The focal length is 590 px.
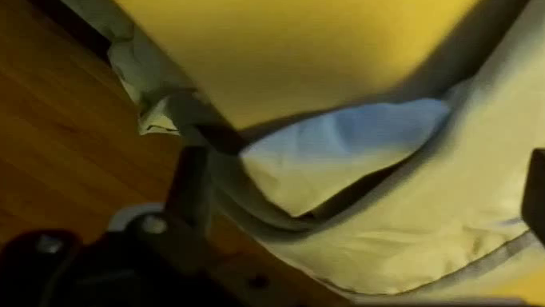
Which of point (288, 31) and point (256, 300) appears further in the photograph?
point (288, 31)

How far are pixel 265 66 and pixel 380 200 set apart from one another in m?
0.070

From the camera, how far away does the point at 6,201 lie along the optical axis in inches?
59.74

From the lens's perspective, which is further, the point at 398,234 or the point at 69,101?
the point at 69,101

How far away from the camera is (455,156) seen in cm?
20.6

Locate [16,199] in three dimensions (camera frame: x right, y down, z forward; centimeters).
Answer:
(-66.9, 11.9, 152.4)

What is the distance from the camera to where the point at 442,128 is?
0.200m

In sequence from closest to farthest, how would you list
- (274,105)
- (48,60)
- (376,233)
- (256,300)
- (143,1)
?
(256,300), (143,1), (274,105), (376,233), (48,60)

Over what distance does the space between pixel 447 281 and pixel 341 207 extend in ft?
0.235

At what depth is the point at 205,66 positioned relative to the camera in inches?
6.48

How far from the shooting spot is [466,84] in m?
0.198

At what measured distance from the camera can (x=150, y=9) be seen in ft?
0.482

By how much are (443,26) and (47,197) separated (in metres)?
1.529

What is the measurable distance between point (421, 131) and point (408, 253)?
0.065 metres

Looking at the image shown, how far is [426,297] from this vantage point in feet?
0.861

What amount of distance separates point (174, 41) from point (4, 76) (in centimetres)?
127.6

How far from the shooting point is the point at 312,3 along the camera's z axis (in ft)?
0.533

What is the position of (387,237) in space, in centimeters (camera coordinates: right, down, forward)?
(4.4, 3.2, 23.1)

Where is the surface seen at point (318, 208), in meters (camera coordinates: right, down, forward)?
(0.017, 0.020, 0.216)

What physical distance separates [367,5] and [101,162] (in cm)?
145.7

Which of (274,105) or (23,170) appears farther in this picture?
(23,170)

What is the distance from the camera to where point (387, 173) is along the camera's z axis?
0.704 ft

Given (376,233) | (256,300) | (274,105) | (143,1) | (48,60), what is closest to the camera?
(256,300)
